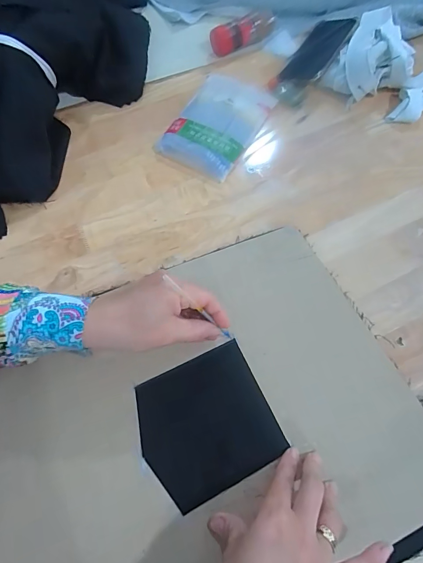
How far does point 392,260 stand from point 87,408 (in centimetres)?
37.3

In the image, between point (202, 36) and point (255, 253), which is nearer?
point (255, 253)

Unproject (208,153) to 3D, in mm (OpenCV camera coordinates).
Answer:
(-3, -174, 452)

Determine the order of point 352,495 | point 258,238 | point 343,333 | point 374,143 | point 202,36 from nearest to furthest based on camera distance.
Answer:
point 352,495
point 343,333
point 258,238
point 374,143
point 202,36

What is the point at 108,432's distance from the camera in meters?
0.33

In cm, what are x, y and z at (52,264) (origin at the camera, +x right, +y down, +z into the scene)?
(-18.8, -2.1, 41.2)

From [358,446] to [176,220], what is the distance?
313 mm

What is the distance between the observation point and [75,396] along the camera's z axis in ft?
1.12

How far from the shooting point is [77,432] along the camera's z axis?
33.2cm

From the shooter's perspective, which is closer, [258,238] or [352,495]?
[352,495]

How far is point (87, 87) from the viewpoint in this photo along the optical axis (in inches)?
19.39

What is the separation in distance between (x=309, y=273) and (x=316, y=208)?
9.9 cm

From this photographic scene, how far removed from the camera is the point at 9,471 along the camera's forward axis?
31.6cm

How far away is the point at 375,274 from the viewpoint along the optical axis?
398 millimetres

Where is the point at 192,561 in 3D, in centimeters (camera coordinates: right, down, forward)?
(-1.5, 22.7, 29.4)

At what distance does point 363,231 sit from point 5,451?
44.4 cm

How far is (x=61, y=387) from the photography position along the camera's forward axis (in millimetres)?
344

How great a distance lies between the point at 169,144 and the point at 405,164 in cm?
32.7

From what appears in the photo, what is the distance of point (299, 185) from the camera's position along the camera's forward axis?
447 millimetres

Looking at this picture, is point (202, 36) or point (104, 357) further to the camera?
point (202, 36)

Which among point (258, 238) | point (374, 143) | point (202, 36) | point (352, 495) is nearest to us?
point (352, 495)

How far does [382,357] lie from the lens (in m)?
0.36

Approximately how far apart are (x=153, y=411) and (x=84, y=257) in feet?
0.65
